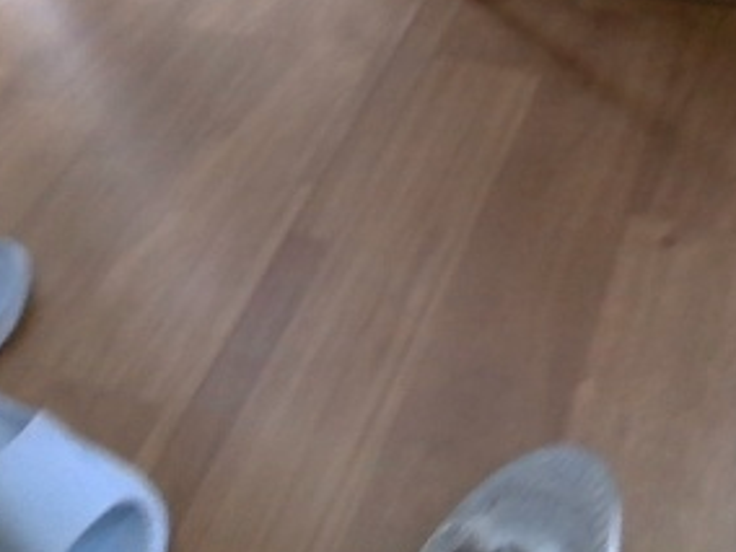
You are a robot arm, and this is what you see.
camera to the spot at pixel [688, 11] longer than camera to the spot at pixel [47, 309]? Yep
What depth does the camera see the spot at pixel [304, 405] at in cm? About 70.1 centimeters
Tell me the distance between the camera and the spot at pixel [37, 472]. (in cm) About 62.8 centimeters
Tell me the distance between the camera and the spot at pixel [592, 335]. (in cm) About 70.9 centimeters
